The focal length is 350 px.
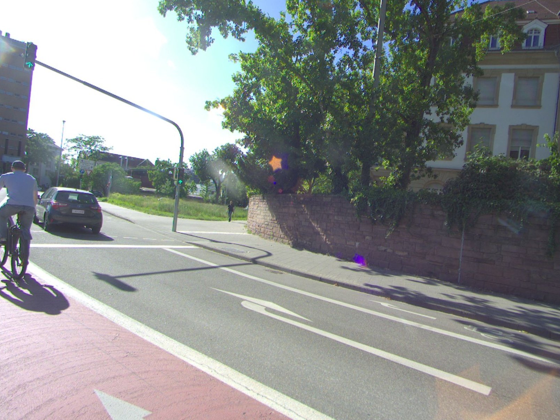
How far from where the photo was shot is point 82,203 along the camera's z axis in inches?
497

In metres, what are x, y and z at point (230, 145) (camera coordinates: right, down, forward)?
(-8.10, -10.20, 57.51)

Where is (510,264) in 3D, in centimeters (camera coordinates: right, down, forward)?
(626, 140, 893)

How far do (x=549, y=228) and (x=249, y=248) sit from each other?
31.8ft

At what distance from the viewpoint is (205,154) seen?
58480mm

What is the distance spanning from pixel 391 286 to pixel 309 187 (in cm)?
3634

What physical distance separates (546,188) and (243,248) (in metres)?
10.1

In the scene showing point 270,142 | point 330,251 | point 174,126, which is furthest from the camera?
point 174,126

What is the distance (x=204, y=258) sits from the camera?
10.7m

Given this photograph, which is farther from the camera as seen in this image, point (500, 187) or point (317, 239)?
point (317, 239)

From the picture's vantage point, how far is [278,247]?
49.2ft

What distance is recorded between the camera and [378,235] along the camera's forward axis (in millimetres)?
11855

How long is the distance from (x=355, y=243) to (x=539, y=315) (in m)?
6.36

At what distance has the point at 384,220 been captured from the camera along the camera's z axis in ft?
38.5

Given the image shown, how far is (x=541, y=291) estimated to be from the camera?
27.6 feet

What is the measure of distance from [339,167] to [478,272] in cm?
644

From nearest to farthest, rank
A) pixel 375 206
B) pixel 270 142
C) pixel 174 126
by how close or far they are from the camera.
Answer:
pixel 375 206 → pixel 270 142 → pixel 174 126

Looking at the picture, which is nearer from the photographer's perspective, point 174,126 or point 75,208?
point 75,208

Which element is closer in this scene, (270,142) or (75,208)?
(75,208)

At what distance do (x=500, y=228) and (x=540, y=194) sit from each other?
134cm

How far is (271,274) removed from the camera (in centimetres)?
928

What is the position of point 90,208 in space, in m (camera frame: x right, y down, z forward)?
(-6.60, -0.04, 12.57)

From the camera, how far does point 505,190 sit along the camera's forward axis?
939 cm
